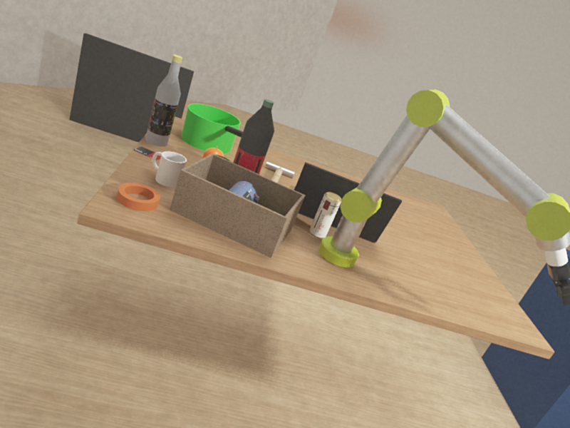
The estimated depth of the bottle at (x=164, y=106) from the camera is one hundred fifty-seven centimetres.
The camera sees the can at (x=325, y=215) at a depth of one hundred forty centimetres.
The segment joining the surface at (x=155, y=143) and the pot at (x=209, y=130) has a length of twenty centimetres.
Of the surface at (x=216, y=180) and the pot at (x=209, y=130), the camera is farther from the pot at (x=209, y=130).
